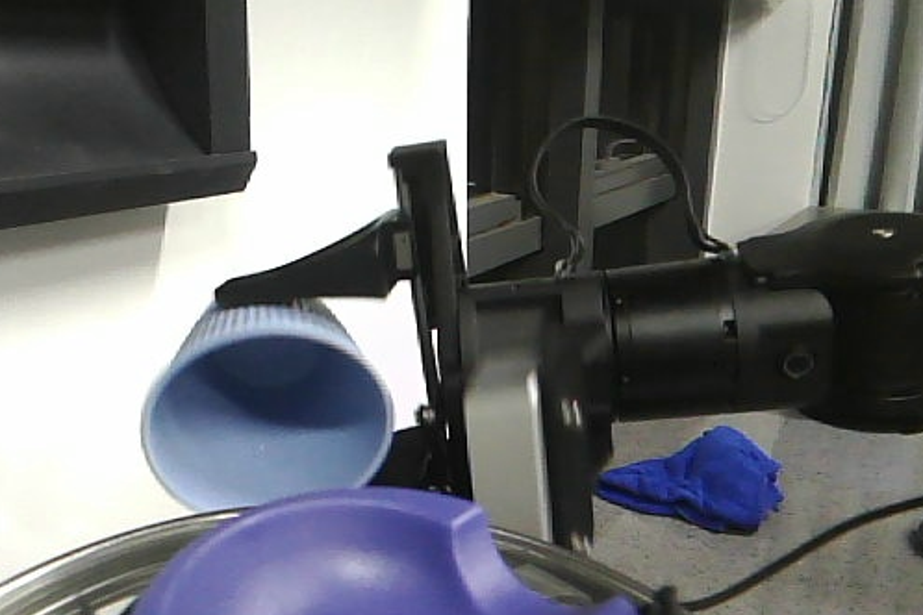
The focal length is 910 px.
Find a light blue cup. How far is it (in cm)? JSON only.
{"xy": [273, 415], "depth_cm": 37.2}
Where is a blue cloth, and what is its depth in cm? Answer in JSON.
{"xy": [699, 476], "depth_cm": 82.4}
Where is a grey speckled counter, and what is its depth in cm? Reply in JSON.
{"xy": [847, 610], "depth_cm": 67.1}
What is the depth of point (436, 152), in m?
0.309
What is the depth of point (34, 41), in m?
0.453
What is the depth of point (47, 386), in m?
0.531
